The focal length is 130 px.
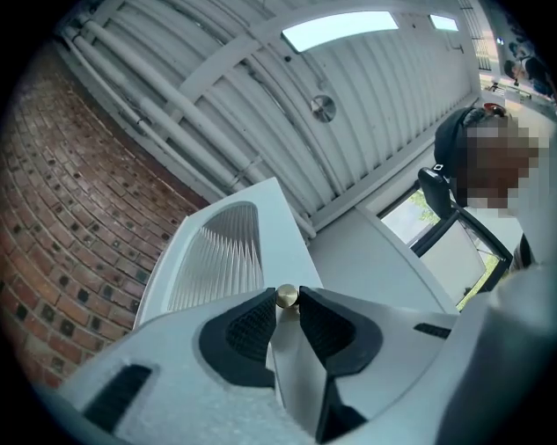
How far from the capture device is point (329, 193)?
158.1 cm

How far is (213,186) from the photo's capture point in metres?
0.922

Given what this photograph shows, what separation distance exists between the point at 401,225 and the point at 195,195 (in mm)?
2166

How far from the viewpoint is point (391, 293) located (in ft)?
2.602

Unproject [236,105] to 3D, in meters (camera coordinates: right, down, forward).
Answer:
(-0.365, -0.985, 0.888)

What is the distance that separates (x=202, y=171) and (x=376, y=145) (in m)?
1.843

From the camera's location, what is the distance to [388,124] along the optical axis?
3.515 ft

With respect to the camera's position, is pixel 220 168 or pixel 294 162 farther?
pixel 294 162

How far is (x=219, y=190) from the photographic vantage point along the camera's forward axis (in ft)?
3.130

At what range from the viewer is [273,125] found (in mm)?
1036

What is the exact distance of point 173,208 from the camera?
2.213 feet

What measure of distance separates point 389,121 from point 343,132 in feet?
2.246

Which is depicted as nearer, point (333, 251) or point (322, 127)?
point (322, 127)

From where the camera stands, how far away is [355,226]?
4.424ft

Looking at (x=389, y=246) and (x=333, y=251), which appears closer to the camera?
(x=389, y=246)

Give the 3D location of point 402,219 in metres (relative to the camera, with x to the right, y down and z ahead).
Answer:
(1.536, -0.038, 1.282)

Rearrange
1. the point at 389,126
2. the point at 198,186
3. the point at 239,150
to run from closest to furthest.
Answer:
1. the point at 239,150
2. the point at 198,186
3. the point at 389,126

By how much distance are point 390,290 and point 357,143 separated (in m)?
1.500

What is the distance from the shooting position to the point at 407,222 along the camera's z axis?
3.995 ft

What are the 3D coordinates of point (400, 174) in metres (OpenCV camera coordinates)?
(1.501, -0.596, 1.226)

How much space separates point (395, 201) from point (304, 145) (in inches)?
54.68

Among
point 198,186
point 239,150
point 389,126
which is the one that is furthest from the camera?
point 389,126

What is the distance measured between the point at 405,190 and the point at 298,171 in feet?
4.778
